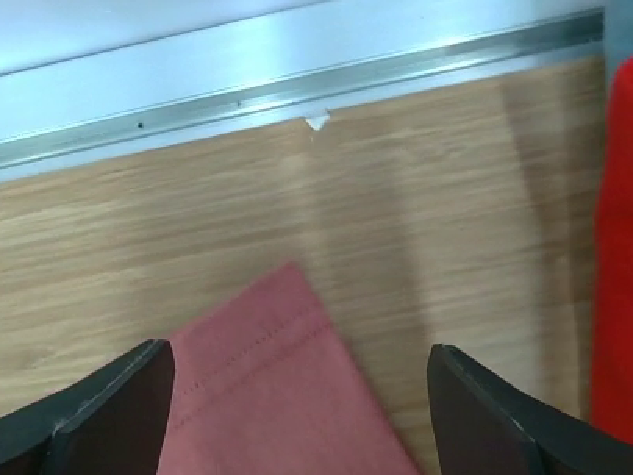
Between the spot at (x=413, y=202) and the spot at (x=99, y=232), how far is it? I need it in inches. Estimated: 3.5 in.
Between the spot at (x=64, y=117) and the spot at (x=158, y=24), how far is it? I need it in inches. Estimated: 1.6 in.
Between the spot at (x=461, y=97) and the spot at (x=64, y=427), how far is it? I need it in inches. Estimated: 5.1 in.
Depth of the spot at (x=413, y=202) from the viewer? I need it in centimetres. 16.8 cm from the camera.
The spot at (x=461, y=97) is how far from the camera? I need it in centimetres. Roughly 17.0 cm.
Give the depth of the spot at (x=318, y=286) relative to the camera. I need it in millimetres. That's 167 mm.
